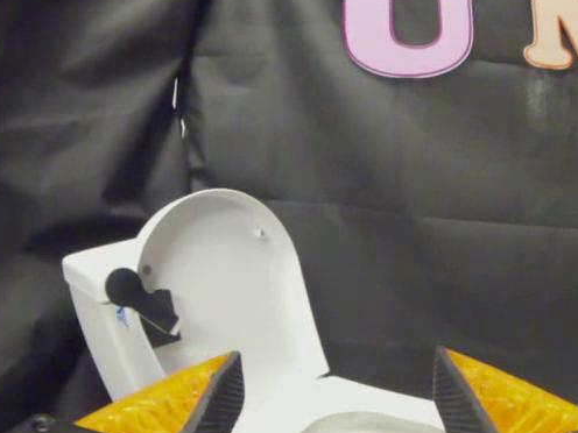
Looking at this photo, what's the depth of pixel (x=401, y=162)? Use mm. 734 mm.
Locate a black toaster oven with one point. Black toaster oven not found.
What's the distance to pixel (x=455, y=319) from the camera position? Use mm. 749 mm.
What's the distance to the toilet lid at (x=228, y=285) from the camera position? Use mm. 583 mm.
